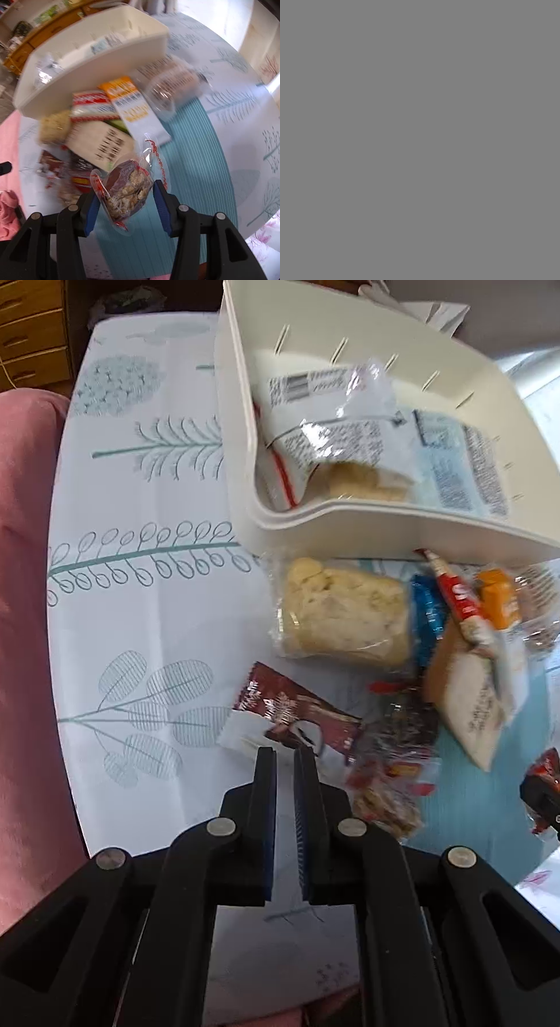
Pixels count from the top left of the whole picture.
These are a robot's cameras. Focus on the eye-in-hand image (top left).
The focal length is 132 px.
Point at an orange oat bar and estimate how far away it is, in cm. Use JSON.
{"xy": [133, 103], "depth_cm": 17.1}
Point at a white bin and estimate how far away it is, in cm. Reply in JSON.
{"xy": [92, 71], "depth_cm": 17.2}
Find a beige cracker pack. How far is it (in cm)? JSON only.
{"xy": [104, 142], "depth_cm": 17.5}
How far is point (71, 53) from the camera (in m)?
0.299
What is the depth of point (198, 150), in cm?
17.5
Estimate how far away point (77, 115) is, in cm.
17.0
